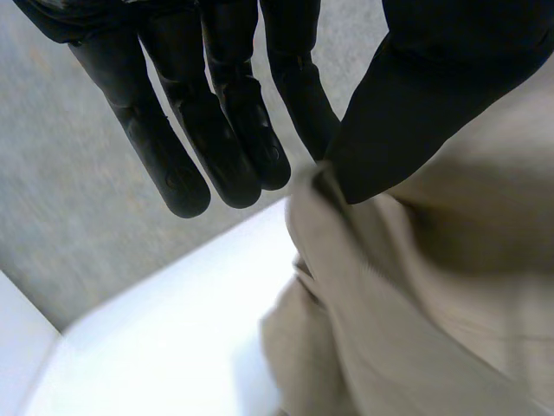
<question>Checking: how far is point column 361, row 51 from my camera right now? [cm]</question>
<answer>73.4 centimetres.</answer>
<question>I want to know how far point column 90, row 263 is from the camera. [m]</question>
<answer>0.670 metres.</answer>
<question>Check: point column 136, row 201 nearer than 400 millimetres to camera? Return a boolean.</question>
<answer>False</answer>
